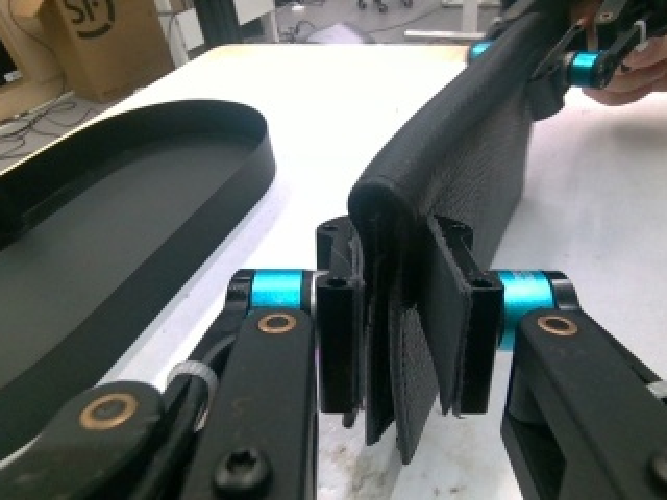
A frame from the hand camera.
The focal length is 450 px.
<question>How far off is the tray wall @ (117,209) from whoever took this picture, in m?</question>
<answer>Somewhere near 0.305 m.</answer>
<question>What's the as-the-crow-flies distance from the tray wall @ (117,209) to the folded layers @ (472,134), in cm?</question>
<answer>Best guess: 25.1 cm.</answer>
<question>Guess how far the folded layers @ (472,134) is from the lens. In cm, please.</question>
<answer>I'd say 13.7 cm.</answer>
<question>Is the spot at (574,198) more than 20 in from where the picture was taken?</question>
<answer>No.</answer>
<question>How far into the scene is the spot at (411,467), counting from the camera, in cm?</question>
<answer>It's roughly 15.4 cm from the lens.</answer>
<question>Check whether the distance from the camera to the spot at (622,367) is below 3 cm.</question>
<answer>No.</answer>
